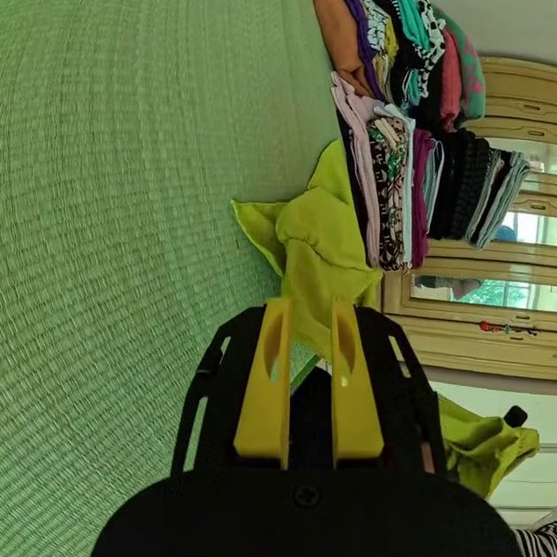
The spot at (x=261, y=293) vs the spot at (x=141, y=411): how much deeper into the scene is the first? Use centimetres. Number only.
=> 14.8
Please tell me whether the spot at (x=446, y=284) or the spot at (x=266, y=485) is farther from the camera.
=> spot at (x=446, y=284)
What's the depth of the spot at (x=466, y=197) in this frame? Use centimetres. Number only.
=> 92.7
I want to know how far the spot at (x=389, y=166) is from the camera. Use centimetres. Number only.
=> 60.2
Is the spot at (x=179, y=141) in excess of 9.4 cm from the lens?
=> yes
